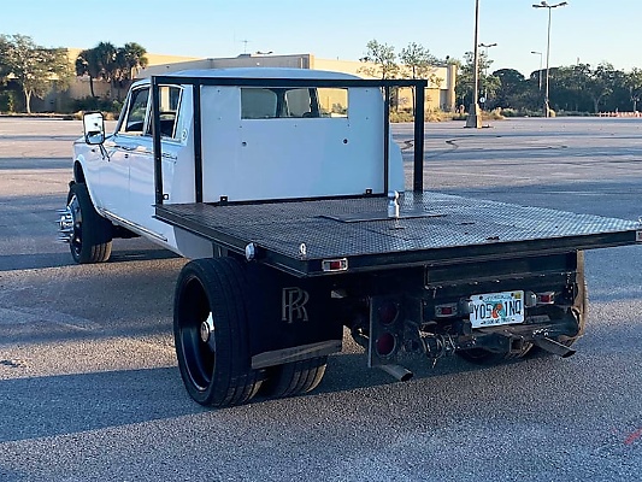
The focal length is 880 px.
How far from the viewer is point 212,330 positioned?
17.2 ft

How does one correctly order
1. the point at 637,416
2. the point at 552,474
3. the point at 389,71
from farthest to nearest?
1. the point at 389,71
2. the point at 637,416
3. the point at 552,474

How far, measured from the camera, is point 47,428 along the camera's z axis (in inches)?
190

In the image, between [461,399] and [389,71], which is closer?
[461,399]

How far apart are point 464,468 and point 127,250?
6.86 m

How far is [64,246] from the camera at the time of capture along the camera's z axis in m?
10.7

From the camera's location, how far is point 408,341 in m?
4.86

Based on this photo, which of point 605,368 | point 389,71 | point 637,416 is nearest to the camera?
point 637,416

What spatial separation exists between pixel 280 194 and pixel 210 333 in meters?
1.85

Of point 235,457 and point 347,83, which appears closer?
point 235,457

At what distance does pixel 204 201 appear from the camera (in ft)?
21.3

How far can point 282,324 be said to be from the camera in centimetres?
485

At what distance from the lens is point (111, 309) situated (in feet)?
25.0

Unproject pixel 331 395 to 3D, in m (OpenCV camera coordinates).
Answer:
(0.07, 0.94, 5.33)

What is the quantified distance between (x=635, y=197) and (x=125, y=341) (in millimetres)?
11307

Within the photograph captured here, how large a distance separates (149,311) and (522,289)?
12.0 feet

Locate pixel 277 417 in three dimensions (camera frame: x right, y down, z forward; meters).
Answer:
(-0.25, 1.00, 4.98)

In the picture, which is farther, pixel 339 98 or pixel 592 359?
pixel 339 98

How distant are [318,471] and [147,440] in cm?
99

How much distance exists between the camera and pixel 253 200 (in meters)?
6.73

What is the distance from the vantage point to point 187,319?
5.52 m

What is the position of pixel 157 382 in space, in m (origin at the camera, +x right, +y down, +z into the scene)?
(-1.05, 0.91, 5.62)

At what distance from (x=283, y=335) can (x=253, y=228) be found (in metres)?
0.72
